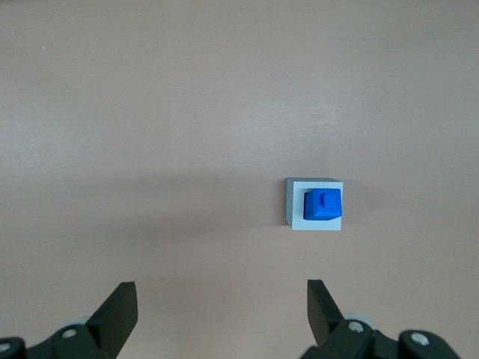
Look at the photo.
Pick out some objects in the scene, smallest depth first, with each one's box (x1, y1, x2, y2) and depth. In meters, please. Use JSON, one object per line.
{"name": "blue block", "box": [304, 188, 342, 221], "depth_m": 0.473}
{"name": "light blue square block", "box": [286, 177, 343, 230], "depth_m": 0.526}

